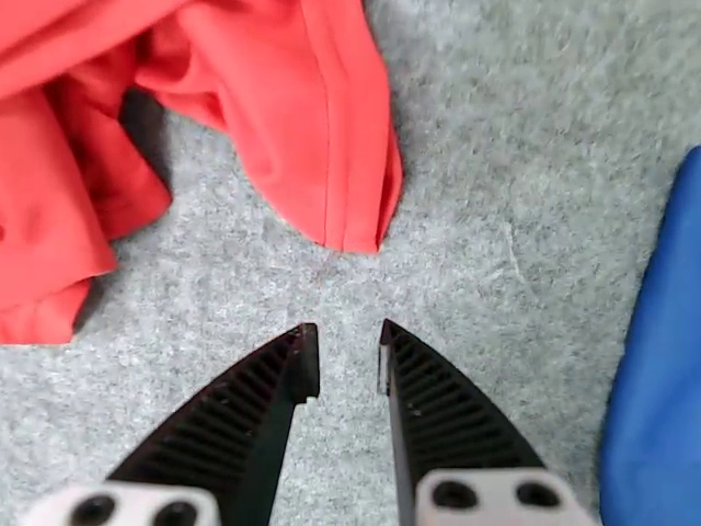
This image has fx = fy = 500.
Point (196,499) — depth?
Estimated at 2.8 inches.
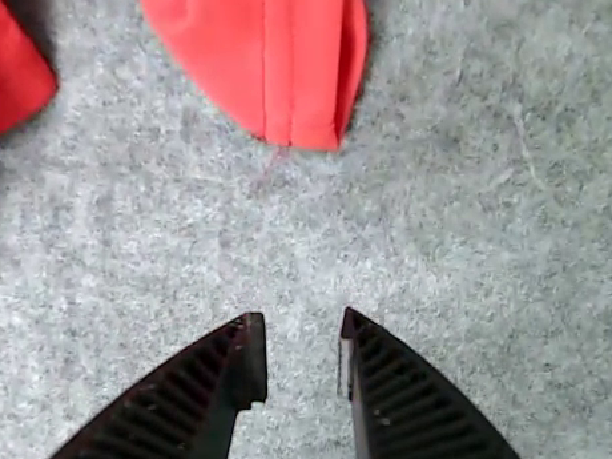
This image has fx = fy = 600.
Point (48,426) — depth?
Estimated at 7.3 inches.
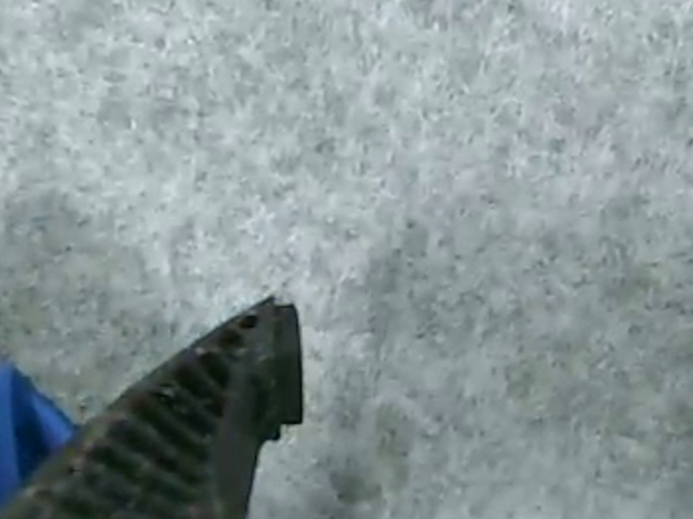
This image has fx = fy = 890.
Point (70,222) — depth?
Estimated at 5.7 inches.
